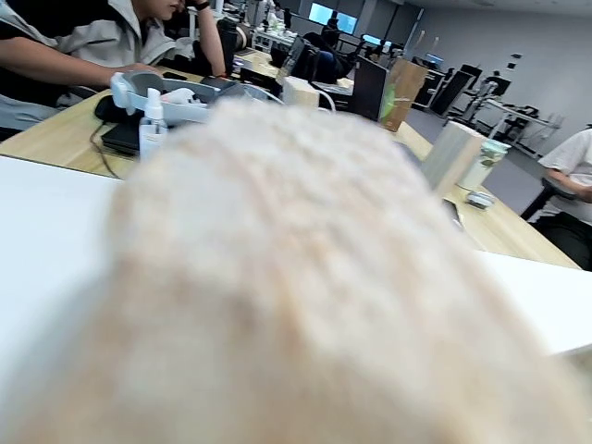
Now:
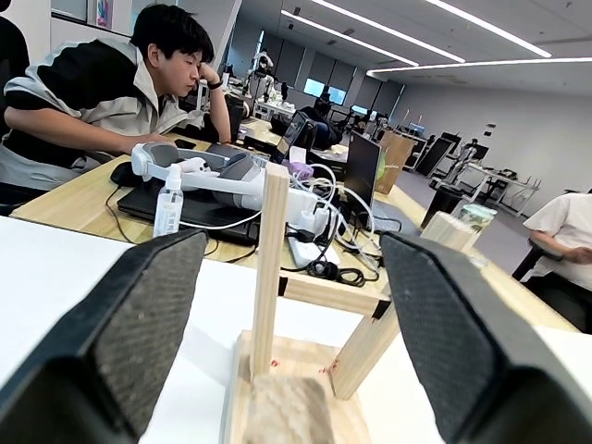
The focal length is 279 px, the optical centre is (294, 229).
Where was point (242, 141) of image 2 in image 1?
[238, 74]
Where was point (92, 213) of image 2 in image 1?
[77, 149]
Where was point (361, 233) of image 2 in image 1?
hidden
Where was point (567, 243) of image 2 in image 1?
[582, 182]
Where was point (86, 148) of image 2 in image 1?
[68, 83]
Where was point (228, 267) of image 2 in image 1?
hidden
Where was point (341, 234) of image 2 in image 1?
hidden
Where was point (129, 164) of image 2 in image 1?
[111, 96]
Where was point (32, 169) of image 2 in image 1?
[17, 109]
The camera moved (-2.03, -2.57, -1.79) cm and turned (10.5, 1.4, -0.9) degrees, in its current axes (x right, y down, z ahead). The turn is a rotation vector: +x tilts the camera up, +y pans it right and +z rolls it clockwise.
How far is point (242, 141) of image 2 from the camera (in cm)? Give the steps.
In image 1: (238, 74)
Lens distortion: small
Without the rotation = (238, 74) rotated by (-10.5, -1.4, 0.9) degrees = (237, 134)
Shift in y = 134 − 141 = -7 px, too small to triangulate
Depth ≈ 141.1 cm
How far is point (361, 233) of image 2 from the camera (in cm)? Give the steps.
In image 1: hidden, so can't triangulate
Depth ≈ 80.5 cm
